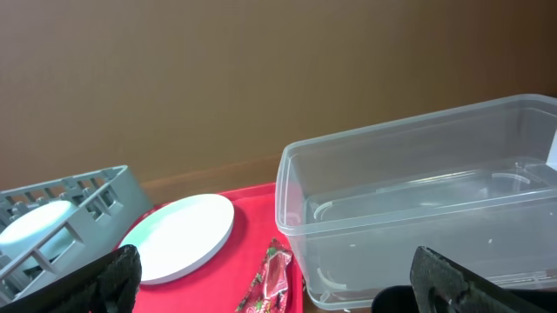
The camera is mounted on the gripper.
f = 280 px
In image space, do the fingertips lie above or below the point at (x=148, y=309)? In the camera image, the fingertips are above the point at (x=148, y=309).
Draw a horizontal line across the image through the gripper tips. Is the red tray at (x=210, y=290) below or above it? The red tray at (x=210, y=290) appears below the gripper tips in the image.
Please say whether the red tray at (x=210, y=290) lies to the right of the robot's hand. Nope
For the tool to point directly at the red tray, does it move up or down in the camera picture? Go down to aim at the red tray.
